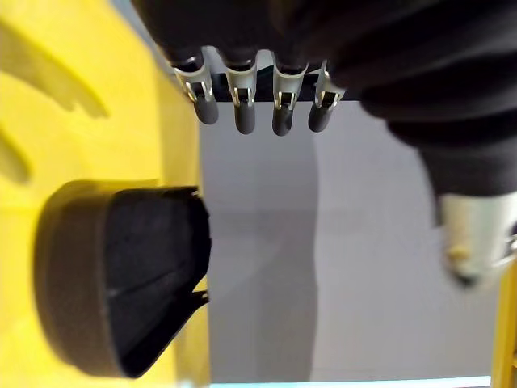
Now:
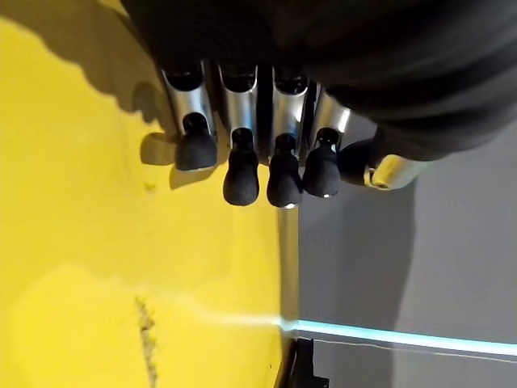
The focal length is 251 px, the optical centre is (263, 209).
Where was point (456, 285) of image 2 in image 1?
[343, 354]
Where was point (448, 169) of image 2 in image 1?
[326, 257]
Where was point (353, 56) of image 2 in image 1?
on the gripper
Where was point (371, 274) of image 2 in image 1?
[276, 351]
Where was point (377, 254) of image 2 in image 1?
[279, 331]
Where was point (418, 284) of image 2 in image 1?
[314, 356]
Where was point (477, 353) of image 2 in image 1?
out of view
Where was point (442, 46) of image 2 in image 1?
on the gripper
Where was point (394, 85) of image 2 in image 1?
on the gripper
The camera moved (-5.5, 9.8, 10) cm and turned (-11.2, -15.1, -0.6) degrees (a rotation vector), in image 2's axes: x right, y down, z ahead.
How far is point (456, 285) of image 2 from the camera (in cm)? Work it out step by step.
Match in image 1: (343, 354)
Lens distortion: small
Corrected for the turn = (343, 354) rotated by (11.2, 15.1, 0.6) degrees = (411, 309)
Disparity in x = 411 − 456 = -45 px
Pixels from centre = 411 − 263 = 148 px
Depth = (focal length × move right − pixels from centre × move ahead) / disparity = (251 × (-5.5) − 148 × 10) / (-45) = (-1380.5 − 1480) / (-45) = -2860.5 / (-45) = 63.6 cm
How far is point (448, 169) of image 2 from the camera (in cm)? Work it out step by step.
Match in image 1: (326, 257)
Lens distortion: small
Corrected for the turn = (326, 257) rotated by (11.2, 15.1, 0.6) degrees = (401, 211)
Disparity in x = 401 − 448 = -47 px
Pixels from centre = 401 − 263 = 138 px
Depth = (focal length × move right − pixels from centre × move ahead) / disparity = (251 × (-5.5) − 138 × 10) / (-47) = (-1380.5 − 1380) / (-47) = -2760.5 / (-47) = 58.7 cm
